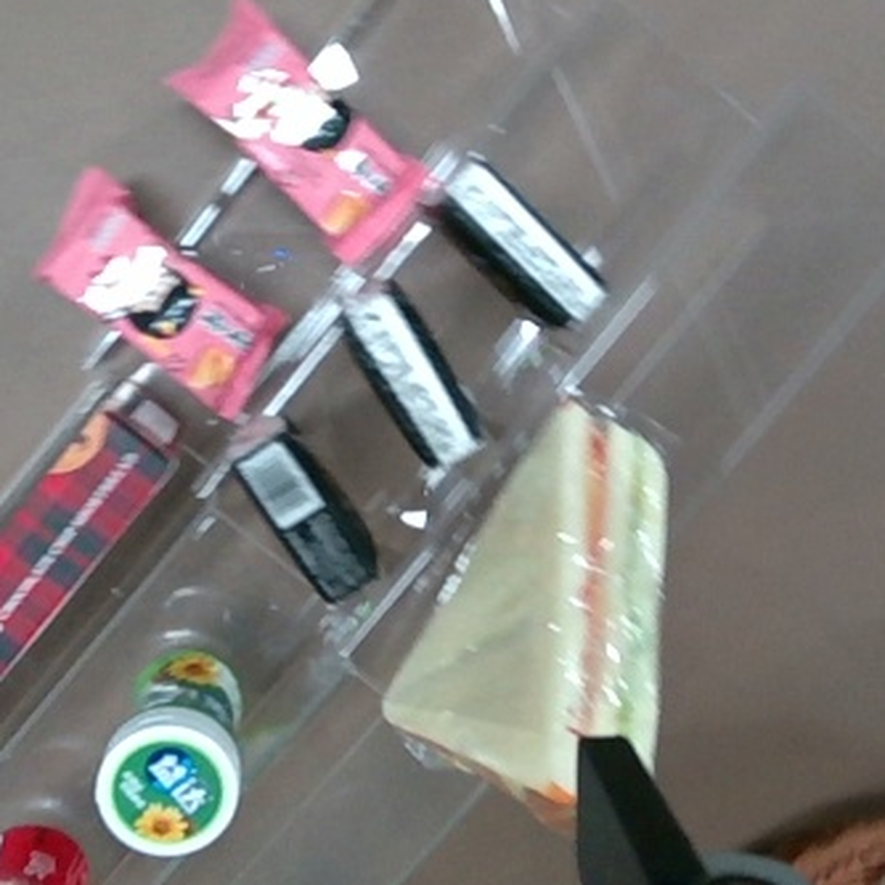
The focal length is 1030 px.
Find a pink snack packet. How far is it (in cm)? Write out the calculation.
Pixel: (253, 88)
Edges: (212, 48), (400, 230)
Span in pixels = √((400 - 212)² + (230 - 48)²) = 262 px
Physical span ≈ 12.1 cm
Depth = focal length × physical span / span in pixels = 1030 × 12.1 / 262 = 47.6 cm
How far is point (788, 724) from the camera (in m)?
0.586
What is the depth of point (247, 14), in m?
0.466
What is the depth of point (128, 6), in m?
0.518
